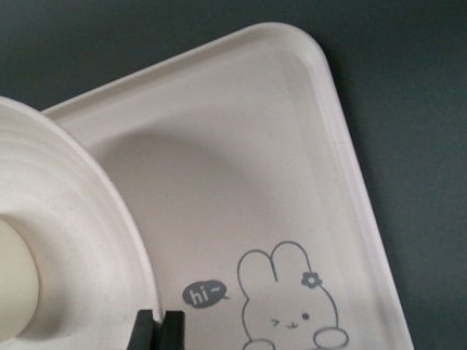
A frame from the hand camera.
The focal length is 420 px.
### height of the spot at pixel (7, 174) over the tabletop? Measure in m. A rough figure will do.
Approximately 0.07 metres

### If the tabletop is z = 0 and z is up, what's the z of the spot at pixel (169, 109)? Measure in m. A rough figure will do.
Approximately 0.00 metres

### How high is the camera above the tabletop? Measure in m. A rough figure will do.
Approximately 0.24 metres

